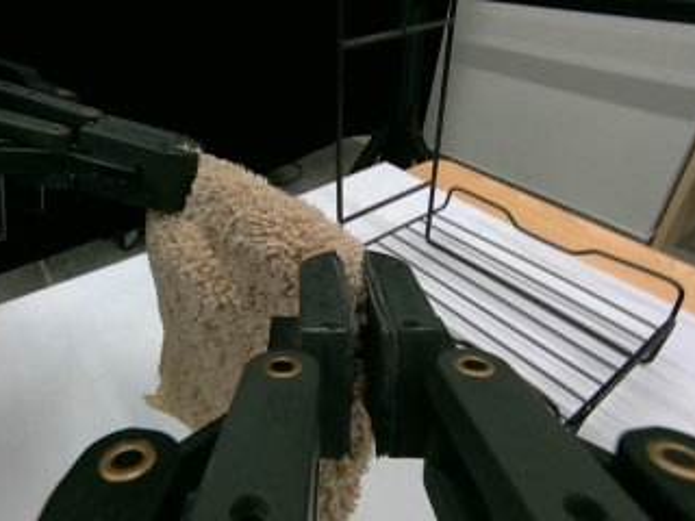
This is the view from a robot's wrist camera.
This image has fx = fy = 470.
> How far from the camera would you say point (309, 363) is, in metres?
Roughly 0.071m from the viewpoint.
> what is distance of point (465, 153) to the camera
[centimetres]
Maybe 174.6cm.
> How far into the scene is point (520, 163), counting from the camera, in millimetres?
It's roughly 1600mm from the lens.
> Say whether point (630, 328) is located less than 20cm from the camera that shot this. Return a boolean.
False
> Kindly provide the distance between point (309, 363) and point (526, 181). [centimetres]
Around 166.9cm.
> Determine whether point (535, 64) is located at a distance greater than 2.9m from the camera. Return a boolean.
False
